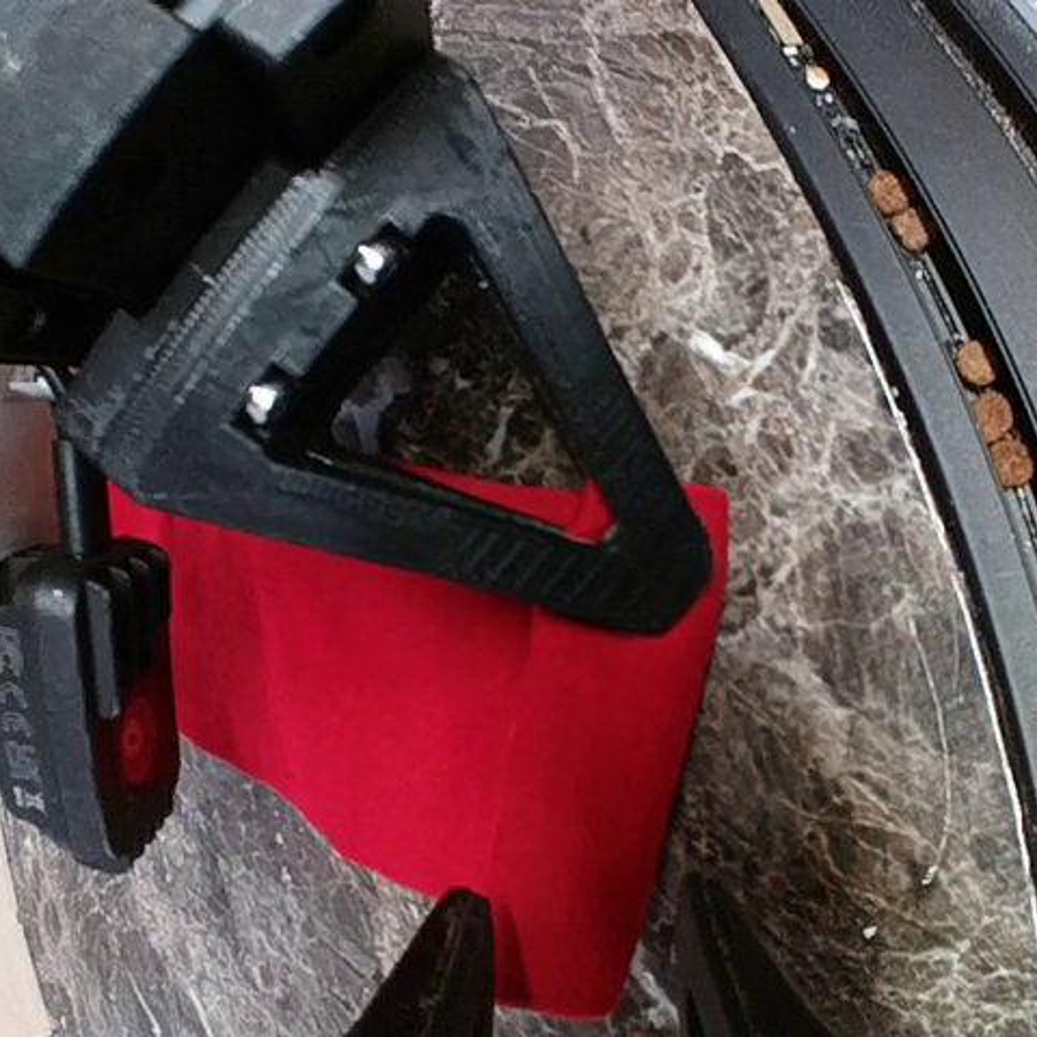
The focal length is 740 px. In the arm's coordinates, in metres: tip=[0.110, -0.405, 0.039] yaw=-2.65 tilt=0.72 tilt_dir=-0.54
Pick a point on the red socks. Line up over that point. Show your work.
Red socks: at (394, 711)
Where the gripper would land: (632, 870)
Error right in the image ≈ -0.049 m
Error up in the image ≈ 0.024 m
Image right, in the arm's axes = (cos(yaw), sin(yaw)) = (cos(-2.65), sin(-2.65)) = (-0.882, -0.472)
Image up, in the arm's axes = (-sin(yaw), cos(yaw)) = (0.472, -0.882)
Move = error right × image right + error up × image up = -0.049 × (-0.882, -0.472) + 0.024 × (0.472, -0.882) = (0.055, 0.002) m
New position = tip + move = (0.110, -0.405) + (0.055, 0.002) = (0.165, -0.403) m
Distance to move = √(0.055² + 0.002²) = 0.055 m
Lined up before moving (within 0.02 m)? 0.055 ≥ 0.02, so no
